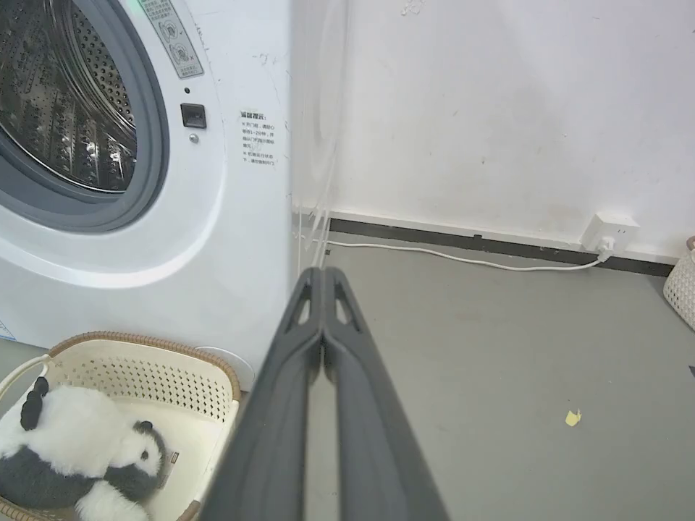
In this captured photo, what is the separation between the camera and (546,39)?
0.734 metres

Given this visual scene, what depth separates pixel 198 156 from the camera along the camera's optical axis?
368 mm

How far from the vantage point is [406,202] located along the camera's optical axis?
3.037 ft

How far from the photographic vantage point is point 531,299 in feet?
3.020

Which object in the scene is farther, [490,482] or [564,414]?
[564,414]

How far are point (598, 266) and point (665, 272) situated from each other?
0.172m

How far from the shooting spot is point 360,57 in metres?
0.758

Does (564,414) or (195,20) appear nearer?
(195,20)

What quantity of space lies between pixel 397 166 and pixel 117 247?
633 millimetres

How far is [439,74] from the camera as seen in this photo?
772 mm

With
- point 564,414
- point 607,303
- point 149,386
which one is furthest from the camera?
point 607,303

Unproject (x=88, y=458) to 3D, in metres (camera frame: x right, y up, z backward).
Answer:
(-0.315, -0.241, -0.386)

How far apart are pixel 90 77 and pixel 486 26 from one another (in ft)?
2.312

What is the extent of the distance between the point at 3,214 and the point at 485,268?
100.6cm

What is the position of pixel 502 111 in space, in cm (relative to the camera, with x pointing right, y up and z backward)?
(32.4, 31.5, -80.6)

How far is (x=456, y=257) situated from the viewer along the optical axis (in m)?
0.978

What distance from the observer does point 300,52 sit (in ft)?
1.047

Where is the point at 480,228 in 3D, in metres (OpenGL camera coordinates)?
(0.335, 0.082, -0.953)

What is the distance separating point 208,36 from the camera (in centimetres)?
28.8

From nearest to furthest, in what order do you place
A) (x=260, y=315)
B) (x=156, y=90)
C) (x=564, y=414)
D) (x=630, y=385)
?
(x=156, y=90) → (x=260, y=315) → (x=564, y=414) → (x=630, y=385)

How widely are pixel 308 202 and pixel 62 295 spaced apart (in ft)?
1.306

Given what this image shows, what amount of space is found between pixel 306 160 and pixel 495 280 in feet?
2.308

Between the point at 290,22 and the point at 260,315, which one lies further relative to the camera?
the point at 260,315
